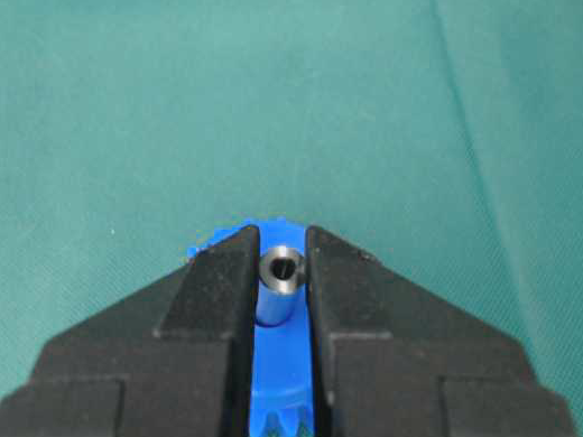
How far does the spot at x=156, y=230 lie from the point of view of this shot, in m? 0.251 meters
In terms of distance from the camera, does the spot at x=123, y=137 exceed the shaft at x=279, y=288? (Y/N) Y
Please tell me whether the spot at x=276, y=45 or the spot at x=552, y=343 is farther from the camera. the spot at x=276, y=45
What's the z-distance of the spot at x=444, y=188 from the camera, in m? 0.261 meters
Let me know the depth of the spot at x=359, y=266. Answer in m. 0.125 meters
